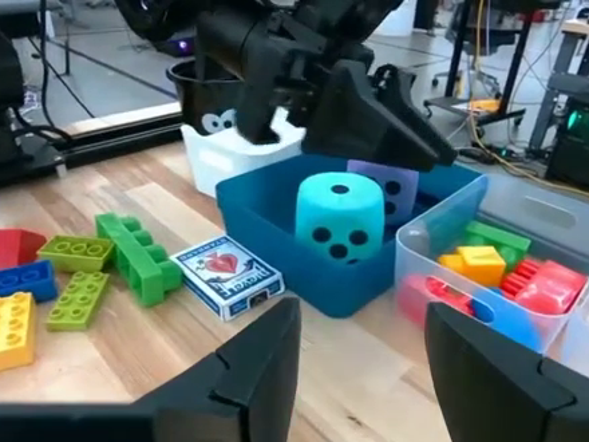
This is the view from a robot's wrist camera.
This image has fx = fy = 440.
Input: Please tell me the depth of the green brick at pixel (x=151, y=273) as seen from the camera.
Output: 14.7in
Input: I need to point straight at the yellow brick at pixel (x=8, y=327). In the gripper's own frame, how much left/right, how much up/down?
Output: left 9.7in, down 4.7in
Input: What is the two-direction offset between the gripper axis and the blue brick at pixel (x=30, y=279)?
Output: left 10.3in, down 4.1in
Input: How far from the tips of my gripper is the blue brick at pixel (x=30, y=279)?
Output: 14.6in
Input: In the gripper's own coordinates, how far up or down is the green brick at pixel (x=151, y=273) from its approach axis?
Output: down 4.0in
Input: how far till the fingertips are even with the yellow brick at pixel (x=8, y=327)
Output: 7.3in
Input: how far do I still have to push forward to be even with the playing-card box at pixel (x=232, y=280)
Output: 10.2in
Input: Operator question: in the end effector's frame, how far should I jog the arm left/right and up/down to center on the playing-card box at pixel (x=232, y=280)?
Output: left 3.6in, down 4.5in
